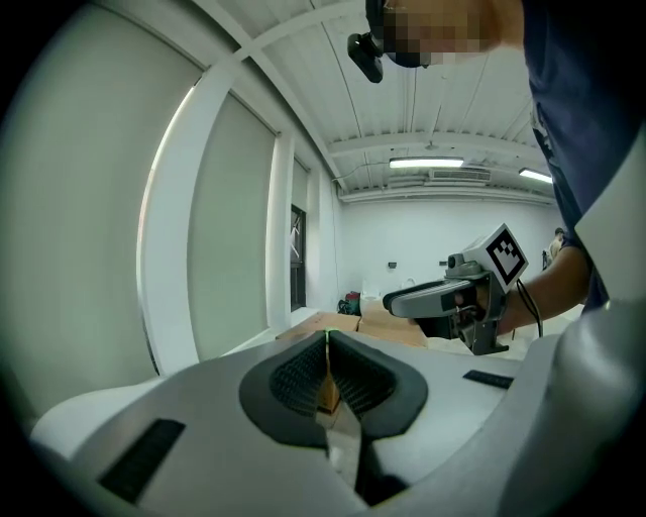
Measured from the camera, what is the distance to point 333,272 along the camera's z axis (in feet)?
9.100

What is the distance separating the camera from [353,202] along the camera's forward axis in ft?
11.479

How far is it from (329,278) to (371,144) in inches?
84.83

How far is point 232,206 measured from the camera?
3.329 feet

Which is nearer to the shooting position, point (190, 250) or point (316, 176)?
point (190, 250)

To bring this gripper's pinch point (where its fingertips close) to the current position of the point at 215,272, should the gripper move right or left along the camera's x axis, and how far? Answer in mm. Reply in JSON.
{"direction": "left", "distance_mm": 739}

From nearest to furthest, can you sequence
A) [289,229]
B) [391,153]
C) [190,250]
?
[190,250] < [289,229] < [391,153]

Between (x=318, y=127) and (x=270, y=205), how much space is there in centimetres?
128.5

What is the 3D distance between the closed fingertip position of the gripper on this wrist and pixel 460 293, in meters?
0.151

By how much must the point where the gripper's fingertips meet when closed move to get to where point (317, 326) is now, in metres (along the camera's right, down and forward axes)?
(-0.071, 0.537, 1.124)

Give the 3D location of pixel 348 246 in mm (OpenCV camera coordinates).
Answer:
(555, -251, 3498)

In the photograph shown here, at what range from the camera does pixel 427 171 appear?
245.7 centimetres

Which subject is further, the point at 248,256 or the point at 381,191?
the point at 381,191

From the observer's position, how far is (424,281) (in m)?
2.937

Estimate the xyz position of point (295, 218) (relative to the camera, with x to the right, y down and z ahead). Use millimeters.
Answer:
(-439, -581, 2198)

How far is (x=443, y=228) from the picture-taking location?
2813 mm

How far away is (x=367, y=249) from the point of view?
11.028ft

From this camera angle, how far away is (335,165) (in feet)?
7.603

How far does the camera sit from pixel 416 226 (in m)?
3.025

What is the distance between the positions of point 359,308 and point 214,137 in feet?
10.706

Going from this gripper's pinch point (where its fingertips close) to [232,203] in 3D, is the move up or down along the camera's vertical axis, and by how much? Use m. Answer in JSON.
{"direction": "up", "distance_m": 0.463}

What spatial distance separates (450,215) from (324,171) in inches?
112.93

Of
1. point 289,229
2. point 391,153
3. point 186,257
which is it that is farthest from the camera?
point 391,153

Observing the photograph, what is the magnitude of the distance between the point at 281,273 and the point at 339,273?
75.49 inches

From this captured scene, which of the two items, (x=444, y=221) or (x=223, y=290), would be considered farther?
(x=444, y=221)

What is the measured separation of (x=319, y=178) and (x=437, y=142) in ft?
5.844

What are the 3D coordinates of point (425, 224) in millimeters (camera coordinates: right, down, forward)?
(2210, -727, 2957)
